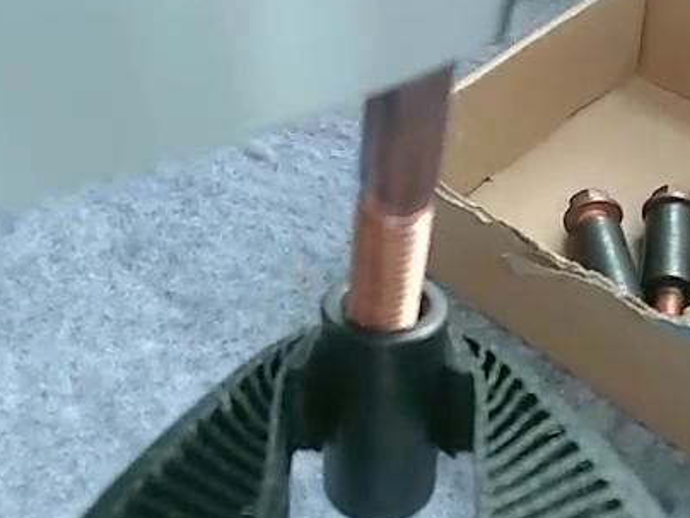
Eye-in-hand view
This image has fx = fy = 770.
With the black sleeve at (378, 431) as zero, what's the depth of point (646, 438)?

Point (646, 438) sits 10 cm further back.

With point (238, 455) as zero, what's the depth of point (586, 245)?

Point (586, 245) sits 15 cm further back.

With point (345, 318) as zero, what's the depth of point (684, 358)?

Point (684, 358) sits 8 cm further back.

If I'm looking through this camera, how far away is point (567, 419)?

Looks like 10 cm.

What's the distance from my viewpoint to point (429, 320)?

Depth: 11 cm.

How much distance lies between point (586, 245) and point (429, 320), point to point?

I'd say 15 cm.

